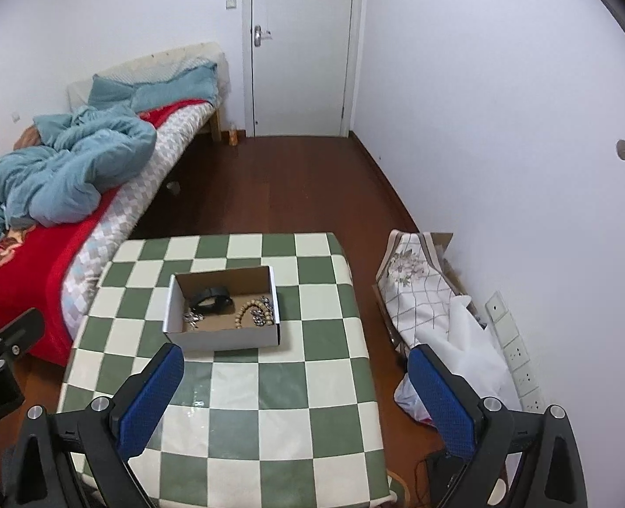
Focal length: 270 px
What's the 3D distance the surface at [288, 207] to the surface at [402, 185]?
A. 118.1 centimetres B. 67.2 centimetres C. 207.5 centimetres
B
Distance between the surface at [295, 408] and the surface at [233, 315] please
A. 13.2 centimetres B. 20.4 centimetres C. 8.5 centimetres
B
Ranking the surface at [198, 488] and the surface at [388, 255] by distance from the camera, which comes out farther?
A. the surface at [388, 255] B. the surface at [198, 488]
A
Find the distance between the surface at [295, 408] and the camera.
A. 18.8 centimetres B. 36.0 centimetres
B
